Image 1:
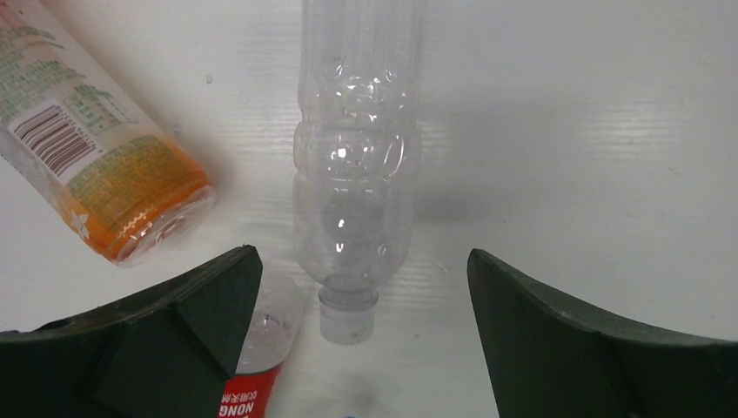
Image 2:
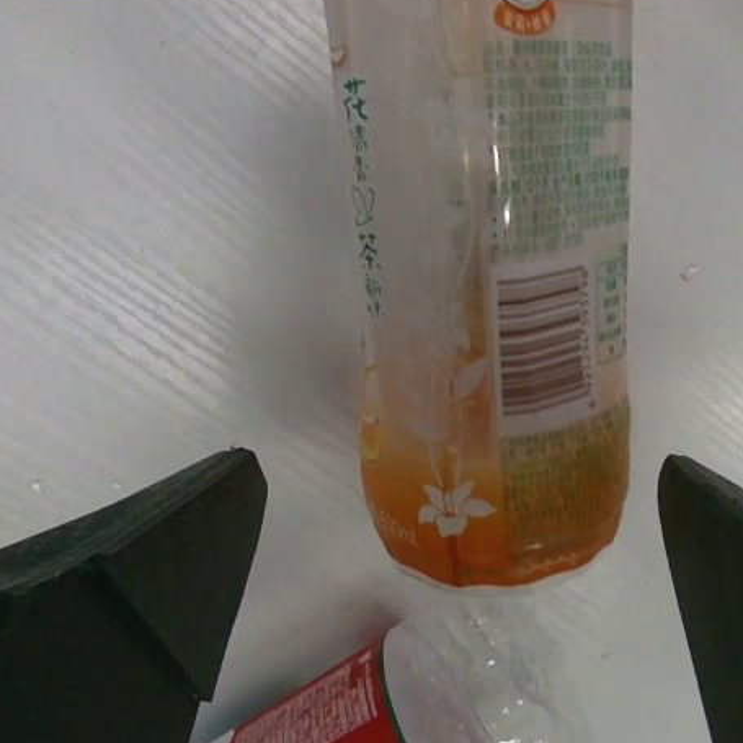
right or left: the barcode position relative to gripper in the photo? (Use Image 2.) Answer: right
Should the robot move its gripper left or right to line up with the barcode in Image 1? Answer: left
